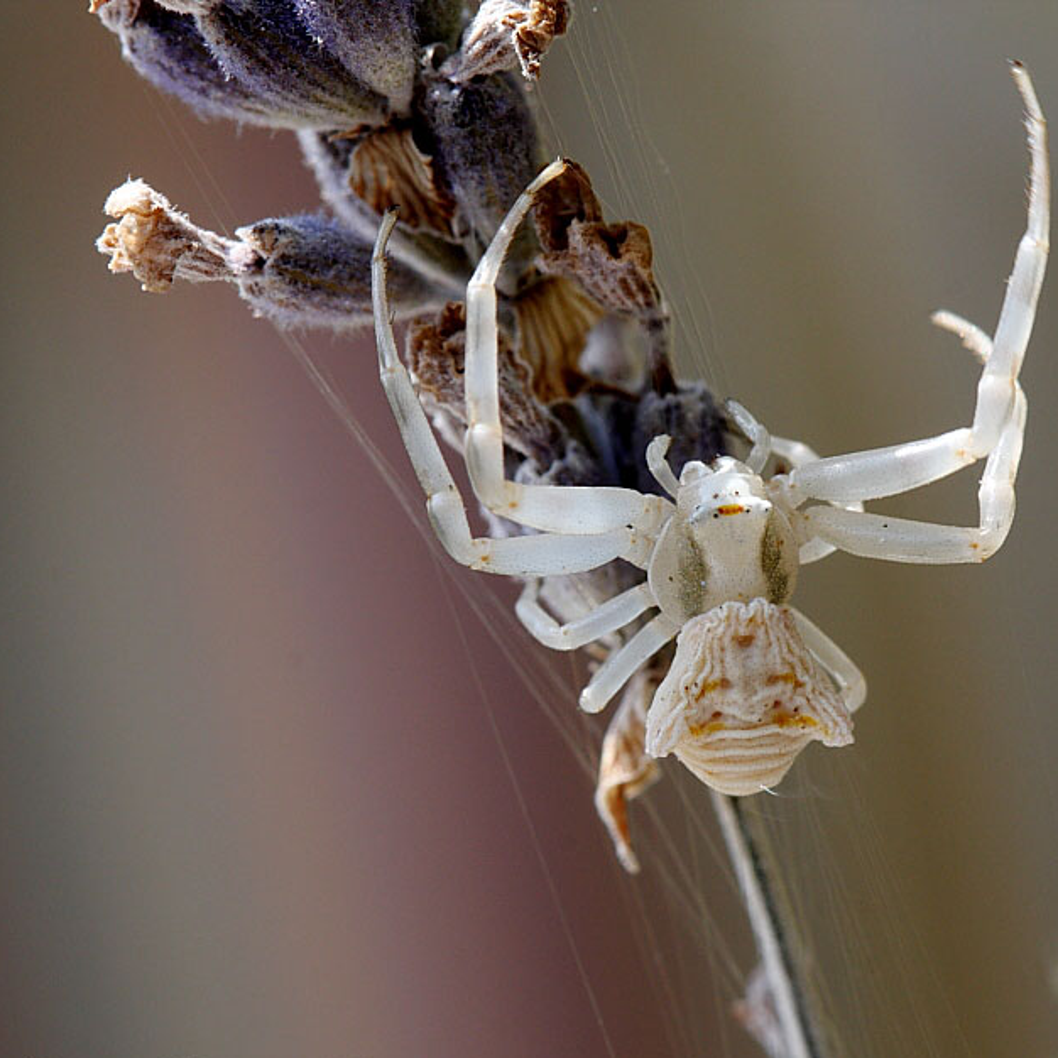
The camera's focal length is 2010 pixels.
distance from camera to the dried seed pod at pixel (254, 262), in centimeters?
4.7 cm.
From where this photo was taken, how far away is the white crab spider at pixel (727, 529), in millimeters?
About 56 mm from the camera.
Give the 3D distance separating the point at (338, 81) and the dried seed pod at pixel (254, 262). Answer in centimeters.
Around 0.5 cm.
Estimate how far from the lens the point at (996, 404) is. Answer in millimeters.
Close to 56 mm.
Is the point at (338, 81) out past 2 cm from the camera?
yes
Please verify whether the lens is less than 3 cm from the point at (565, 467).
no
